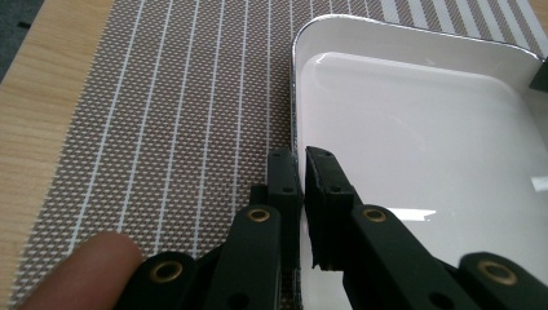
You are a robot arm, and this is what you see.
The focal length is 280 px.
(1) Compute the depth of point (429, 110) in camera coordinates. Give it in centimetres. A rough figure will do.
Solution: about 15 centimetres
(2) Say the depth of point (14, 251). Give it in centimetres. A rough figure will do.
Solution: about 9 centimetres
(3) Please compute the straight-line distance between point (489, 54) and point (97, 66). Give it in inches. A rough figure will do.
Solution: about 8 inches
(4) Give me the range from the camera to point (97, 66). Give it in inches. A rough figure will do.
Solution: about 5 inches
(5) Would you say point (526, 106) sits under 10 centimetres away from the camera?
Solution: no
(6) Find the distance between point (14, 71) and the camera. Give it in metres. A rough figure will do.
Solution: about 0.11 metres
